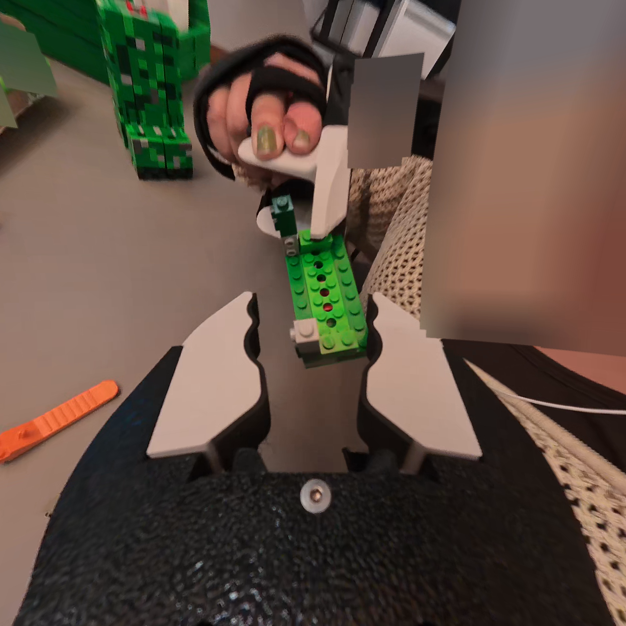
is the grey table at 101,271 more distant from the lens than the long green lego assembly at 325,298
yes

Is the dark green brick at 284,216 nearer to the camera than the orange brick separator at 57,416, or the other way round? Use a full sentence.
In the comparison between the orange brick separator at 57,416 and the dark green brick at 284,216, the closer to the camera is the dark green brick.

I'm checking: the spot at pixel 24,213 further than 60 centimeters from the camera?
no

